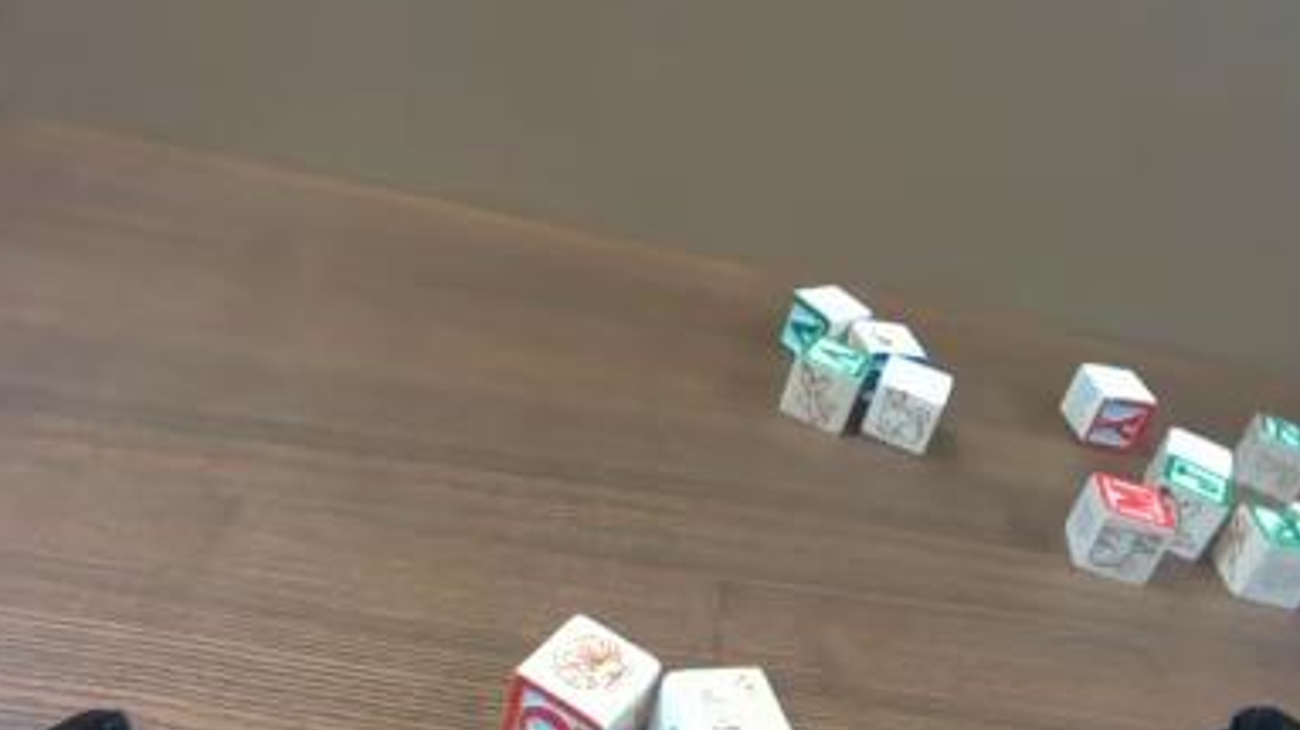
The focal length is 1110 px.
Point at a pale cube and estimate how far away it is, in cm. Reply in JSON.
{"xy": [1118, 527], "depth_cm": 44.0}
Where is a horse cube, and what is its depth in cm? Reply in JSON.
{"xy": [585, 684], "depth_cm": 29.3}
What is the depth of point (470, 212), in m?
0.61
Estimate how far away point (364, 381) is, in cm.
44.3
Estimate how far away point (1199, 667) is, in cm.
41.6
